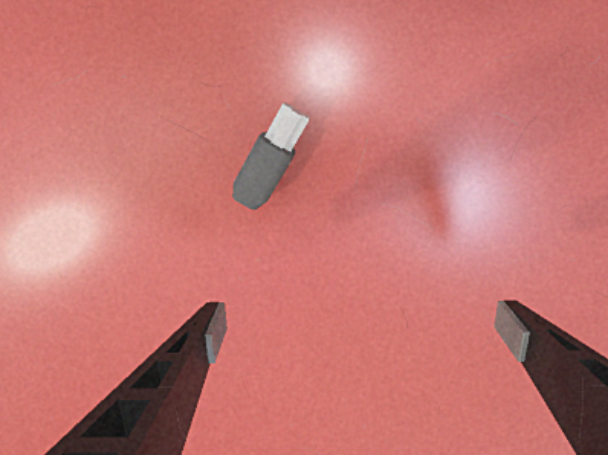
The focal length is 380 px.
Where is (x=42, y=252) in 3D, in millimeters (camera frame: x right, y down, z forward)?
(-127, 11, 192)

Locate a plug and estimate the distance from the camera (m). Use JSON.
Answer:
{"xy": [269, 158], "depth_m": 0.146}

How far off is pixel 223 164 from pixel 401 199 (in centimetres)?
7.8

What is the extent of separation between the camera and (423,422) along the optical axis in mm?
219

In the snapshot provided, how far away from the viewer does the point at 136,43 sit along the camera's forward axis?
0.479 ft

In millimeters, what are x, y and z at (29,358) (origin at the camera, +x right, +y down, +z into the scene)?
(-150, 70, 222)

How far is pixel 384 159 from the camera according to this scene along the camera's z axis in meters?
0.16

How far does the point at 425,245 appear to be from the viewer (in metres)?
0.17

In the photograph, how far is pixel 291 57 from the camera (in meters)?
0.14

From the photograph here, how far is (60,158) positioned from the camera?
16.9 cm

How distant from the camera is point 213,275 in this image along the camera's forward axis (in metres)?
0.19

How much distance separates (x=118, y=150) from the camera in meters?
0.17

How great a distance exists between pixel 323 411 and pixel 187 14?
0.21 m

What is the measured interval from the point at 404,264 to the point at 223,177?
0.298ft
